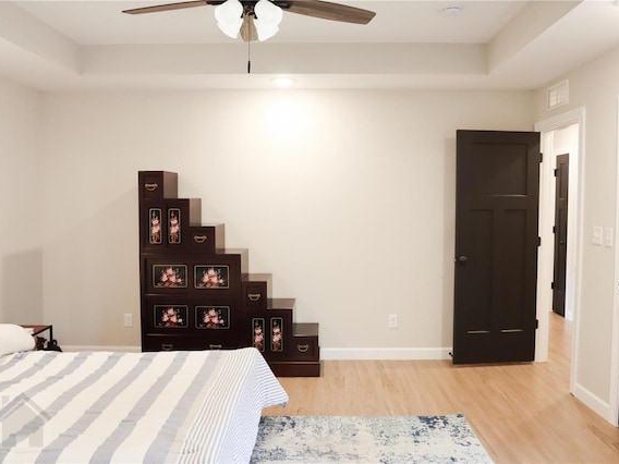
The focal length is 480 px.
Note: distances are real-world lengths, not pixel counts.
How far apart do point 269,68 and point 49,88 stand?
205 cm

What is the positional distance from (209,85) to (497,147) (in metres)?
2.54

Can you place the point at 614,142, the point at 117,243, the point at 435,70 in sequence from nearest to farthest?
the point at 614,142 → the point at 435,70 → the point at 117,243

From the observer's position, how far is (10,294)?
4068 millimetres

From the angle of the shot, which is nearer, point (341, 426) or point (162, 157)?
point (341, 426)

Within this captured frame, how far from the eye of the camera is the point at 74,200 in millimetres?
4462

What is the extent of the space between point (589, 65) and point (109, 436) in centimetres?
364

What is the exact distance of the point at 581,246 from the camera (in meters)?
3.41

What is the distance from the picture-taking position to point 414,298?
173 inches

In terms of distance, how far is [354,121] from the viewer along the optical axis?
4.31 metres

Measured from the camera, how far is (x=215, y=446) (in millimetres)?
1772

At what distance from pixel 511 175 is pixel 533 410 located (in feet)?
6.30

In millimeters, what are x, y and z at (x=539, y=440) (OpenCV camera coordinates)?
(1389, 1257, 2850)

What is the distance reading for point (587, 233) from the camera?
333 centimetres

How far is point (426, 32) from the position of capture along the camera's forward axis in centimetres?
351

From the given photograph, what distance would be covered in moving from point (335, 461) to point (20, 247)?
10.6 feet

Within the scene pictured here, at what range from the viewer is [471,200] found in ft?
13.4

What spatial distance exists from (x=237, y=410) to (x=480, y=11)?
9.25 ft

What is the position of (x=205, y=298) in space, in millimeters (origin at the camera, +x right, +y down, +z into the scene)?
(-866, 558, 4030)

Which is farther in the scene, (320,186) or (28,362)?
(320,186)

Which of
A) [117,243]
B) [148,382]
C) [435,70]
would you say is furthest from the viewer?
[117,243]

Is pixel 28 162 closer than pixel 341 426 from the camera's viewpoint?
No

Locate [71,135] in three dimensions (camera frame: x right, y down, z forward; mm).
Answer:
(-2160, -876, 4431)
